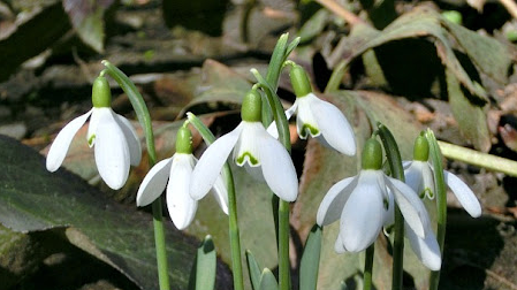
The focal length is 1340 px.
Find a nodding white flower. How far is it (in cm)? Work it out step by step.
Pixel: (375, 208)
Edges: (334, 185), (438, 246)
Span in pixels = √((438 - 334)² + (246 - 185)²) = 121 px
Actual span ≈ 3.2 cm
Distance = focal length · actual span / span in pixels = 1340 · 3.2 / 121 = 35.4 cm
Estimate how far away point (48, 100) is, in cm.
78.4
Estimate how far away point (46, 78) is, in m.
0.823
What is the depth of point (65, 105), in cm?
77.3
